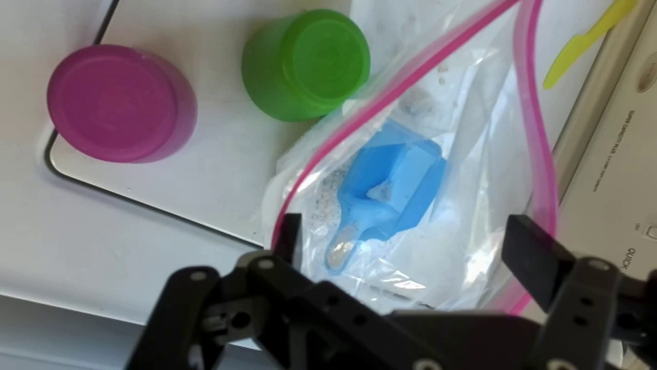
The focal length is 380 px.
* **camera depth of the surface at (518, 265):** 14.7 cm.
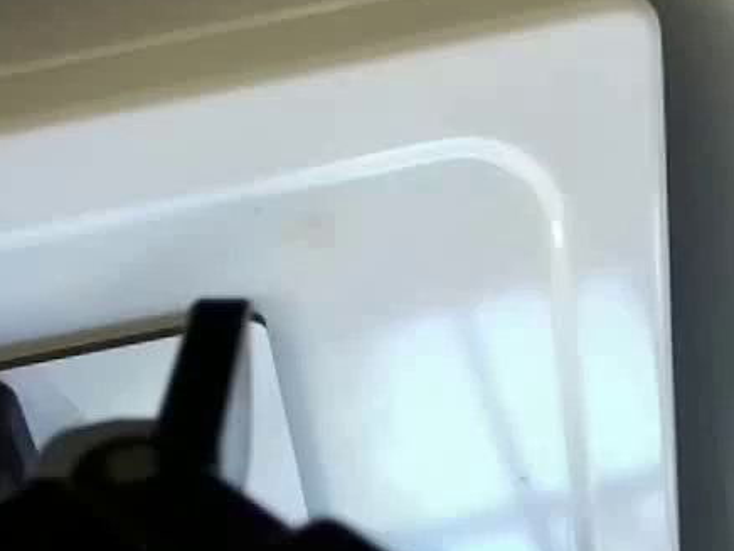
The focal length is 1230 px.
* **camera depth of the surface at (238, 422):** 14.1 cm.
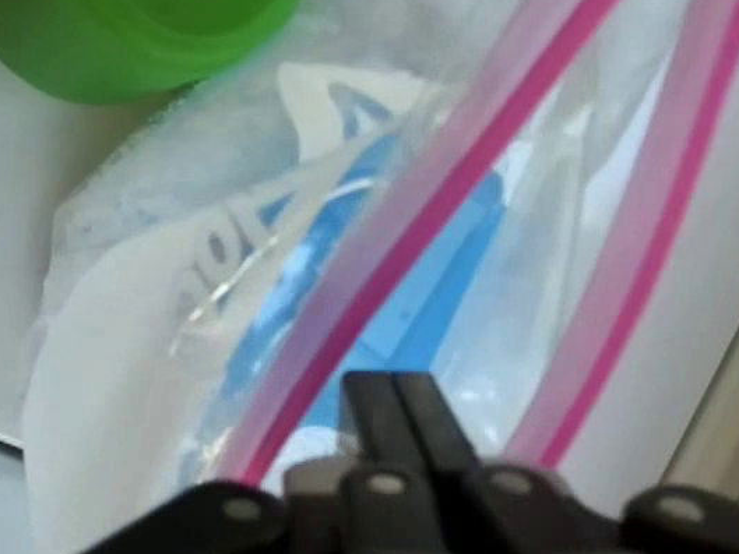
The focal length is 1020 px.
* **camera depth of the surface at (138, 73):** 23.1 cm.
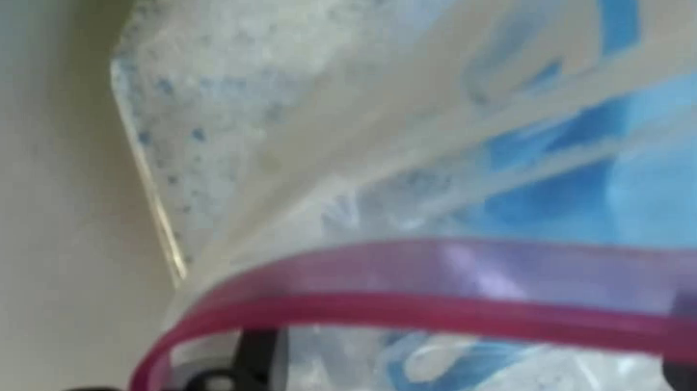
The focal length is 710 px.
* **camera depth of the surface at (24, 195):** 14.9 cm.
